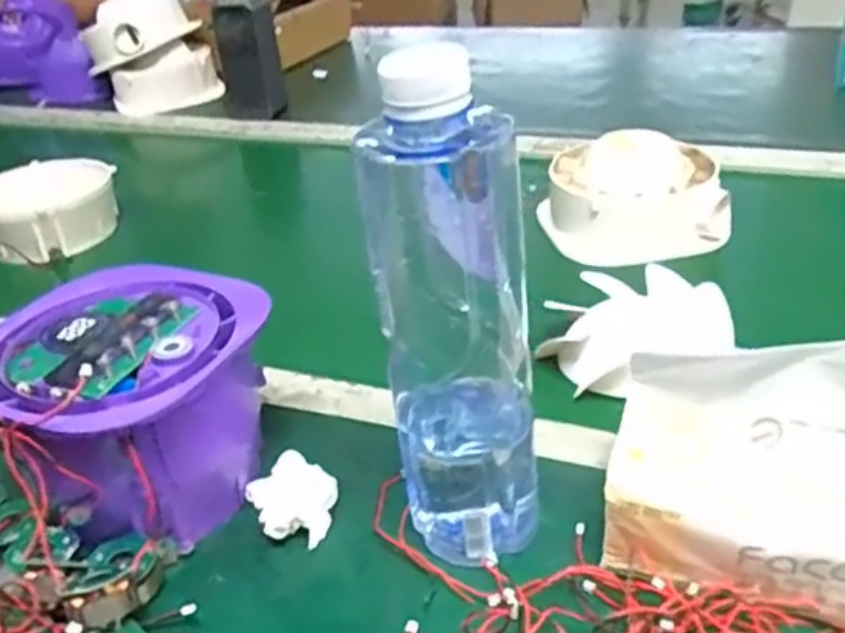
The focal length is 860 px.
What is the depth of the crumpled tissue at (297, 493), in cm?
44.6
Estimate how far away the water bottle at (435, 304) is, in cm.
36.7
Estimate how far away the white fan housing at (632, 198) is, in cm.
67.4
